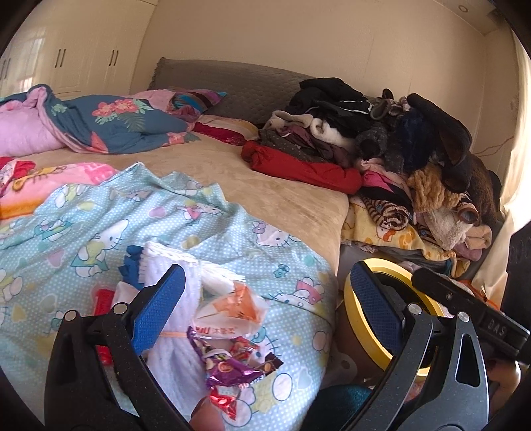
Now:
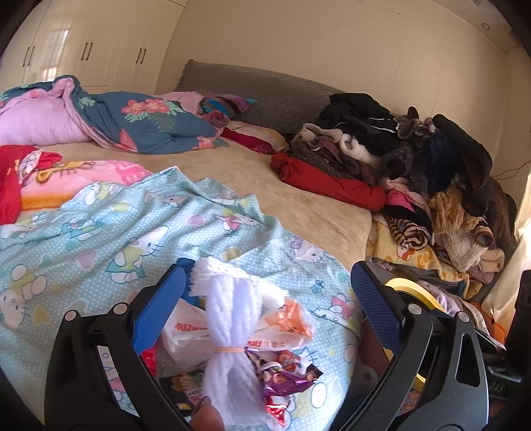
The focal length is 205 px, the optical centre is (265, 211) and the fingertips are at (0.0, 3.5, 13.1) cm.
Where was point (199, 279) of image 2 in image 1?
[143, 265]
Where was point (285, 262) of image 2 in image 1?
[246, 248]
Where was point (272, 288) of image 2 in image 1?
[226, 273]
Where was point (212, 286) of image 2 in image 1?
[149, 269]
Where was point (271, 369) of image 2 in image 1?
[216, 356]
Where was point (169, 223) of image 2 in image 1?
[129, 216]
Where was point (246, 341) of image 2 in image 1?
[190, 326]
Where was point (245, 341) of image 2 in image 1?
[186, 326]
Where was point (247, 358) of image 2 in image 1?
[189, 344]
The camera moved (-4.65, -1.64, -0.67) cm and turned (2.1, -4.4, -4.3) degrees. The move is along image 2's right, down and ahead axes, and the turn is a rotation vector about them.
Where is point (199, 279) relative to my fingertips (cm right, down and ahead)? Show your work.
Match in image 1: (143, 265)
Lens distortion: too large to triangulate
Depth ≈ 19.1 cm
Right of the camera ≈ -6.6 cm
Down from the camera ≈ 7.0 cm
From the fingertips = (right, down, depth) - fingertips = (-6.6, 7.0, 19.1) - (0.0, 3.5, 13.1) = (-6.6, 3.5, 6.0) cm
Is that point where the fingertips would close? no
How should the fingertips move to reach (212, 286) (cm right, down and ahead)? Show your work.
Match in image 1: (149, 269)
Lens distortion: too large to triangulate
Depth ≈ 15.8 cm
Right of the camera ≈ -4.3 cm
Down from the camera ≈ 6.3 cm
From the fingertips = (right, down, depth) - fingertips = (-4.3, 6.3, 15.8) - (0.0, 3.5, 13.1) = (-4.3, 2.8, 2.7) cm
Is that point where the fingertips would close? no
